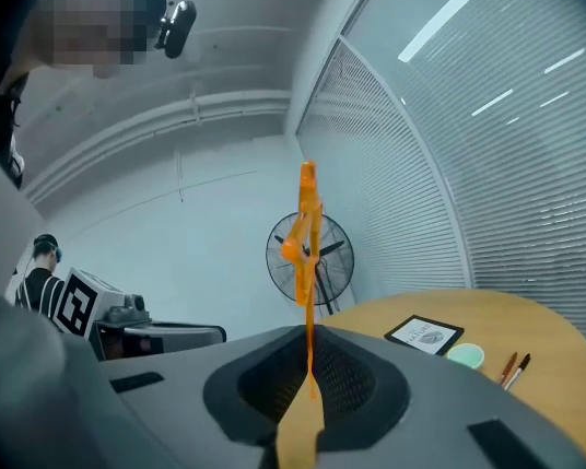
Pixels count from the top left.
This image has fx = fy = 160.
Q: Which of these two is further from the camera: pixel (336, 118), pixel (214, 163)?
A: Pixel (214, 163).
Q: How far is pixel (239, 151) from where the picture was taken? Spell it out.
A: One hundred eighty-one centimetres.
Q: What's the distance to pixel (178, 149) from the camera position? Spell it out.
A: One hundred sixty-six centimetres.
Q: Range to pixel (288, 276)? Spell it out.
A: One hundred thirty-nine centimetres.
